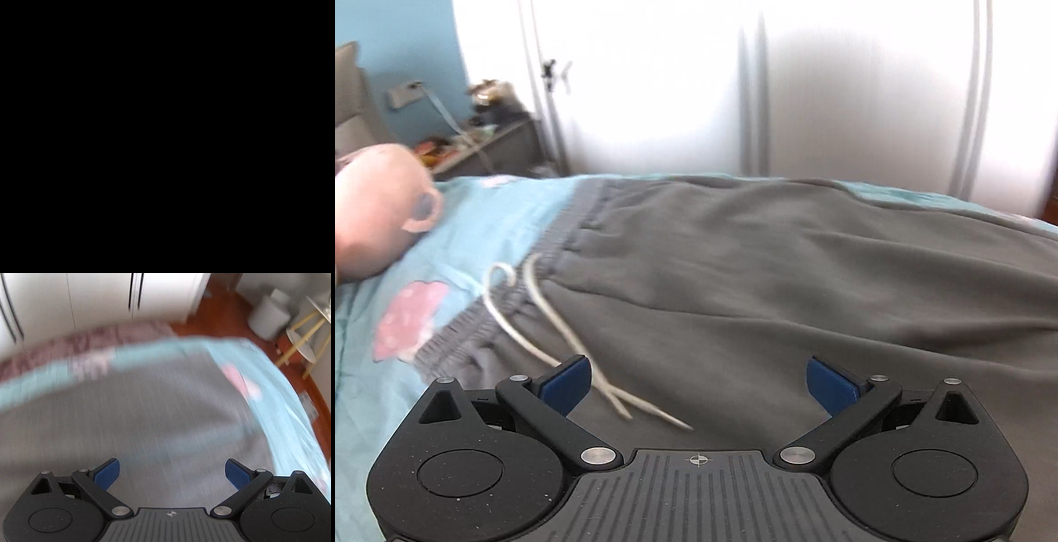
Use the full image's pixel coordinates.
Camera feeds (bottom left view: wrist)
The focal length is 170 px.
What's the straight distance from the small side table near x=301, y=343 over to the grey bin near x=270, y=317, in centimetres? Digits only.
47.4
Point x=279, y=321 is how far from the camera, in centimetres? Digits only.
130.4
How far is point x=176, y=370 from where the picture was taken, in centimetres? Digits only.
39.9
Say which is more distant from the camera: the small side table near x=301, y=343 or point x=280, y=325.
point x=280, y=325
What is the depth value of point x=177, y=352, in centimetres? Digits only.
44.4
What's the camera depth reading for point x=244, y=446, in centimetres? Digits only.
32.6
